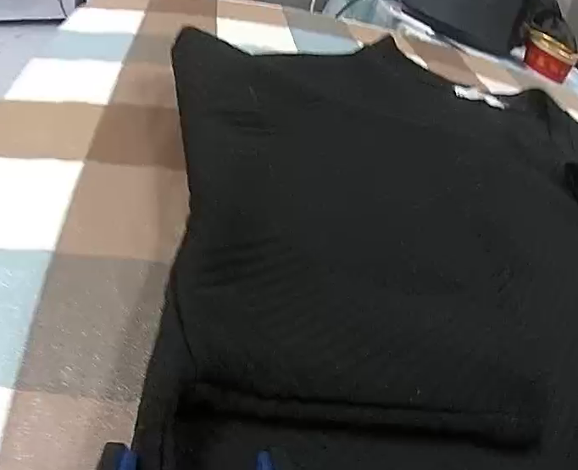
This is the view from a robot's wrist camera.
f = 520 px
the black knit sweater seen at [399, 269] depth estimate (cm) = 21.5
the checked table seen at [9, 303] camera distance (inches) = 6.6
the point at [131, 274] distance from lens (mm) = 192
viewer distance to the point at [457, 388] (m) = 0.171
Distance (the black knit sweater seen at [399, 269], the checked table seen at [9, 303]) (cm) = 15.3
